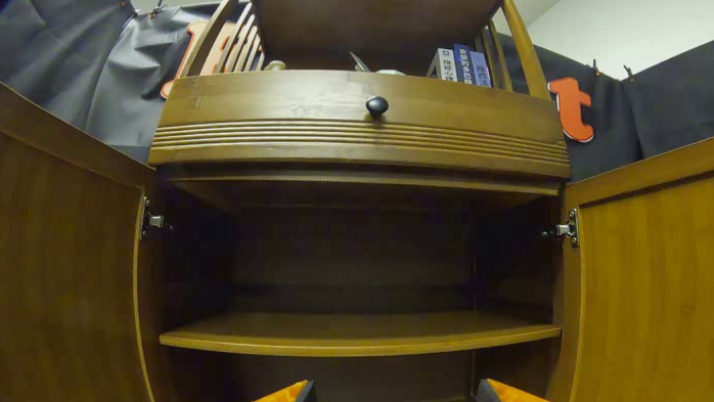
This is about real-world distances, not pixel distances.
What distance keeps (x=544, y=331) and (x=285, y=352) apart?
1.031ft

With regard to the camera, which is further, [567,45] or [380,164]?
[567,45]

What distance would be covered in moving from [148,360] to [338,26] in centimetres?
81.0

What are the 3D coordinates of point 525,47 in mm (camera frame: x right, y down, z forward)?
(277, -316, 457)

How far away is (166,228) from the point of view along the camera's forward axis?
36.7cm

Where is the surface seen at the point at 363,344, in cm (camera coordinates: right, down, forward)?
(0.4, 18.0, 33.1)

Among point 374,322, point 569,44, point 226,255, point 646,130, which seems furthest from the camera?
point 569,44

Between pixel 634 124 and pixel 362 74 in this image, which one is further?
pixel 634 124

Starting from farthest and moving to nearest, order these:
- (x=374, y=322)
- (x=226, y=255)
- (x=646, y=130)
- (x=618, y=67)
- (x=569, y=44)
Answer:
(x=569, y=44) → (x=618, y=67) → (x=646, y=130) → (x=226, y=255) → (x=374, y=322)

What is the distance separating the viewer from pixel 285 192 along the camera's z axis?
0.440 m

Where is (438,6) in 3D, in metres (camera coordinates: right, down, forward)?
(0.157, -0.491, 0.583)

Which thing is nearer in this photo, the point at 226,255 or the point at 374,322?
the point at 374,322

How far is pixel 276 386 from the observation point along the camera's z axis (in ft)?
1.994

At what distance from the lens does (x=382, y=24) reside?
667 mm

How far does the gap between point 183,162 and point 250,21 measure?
0.531 meters

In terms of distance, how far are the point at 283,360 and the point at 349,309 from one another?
0.204m

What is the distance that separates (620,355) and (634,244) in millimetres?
133

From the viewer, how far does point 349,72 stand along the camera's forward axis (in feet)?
1.233

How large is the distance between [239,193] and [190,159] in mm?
129

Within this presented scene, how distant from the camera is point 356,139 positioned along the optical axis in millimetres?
346

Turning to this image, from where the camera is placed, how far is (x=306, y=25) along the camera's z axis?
27.03 inches

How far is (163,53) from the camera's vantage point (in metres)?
0.703

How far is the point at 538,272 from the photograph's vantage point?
1.327 ft
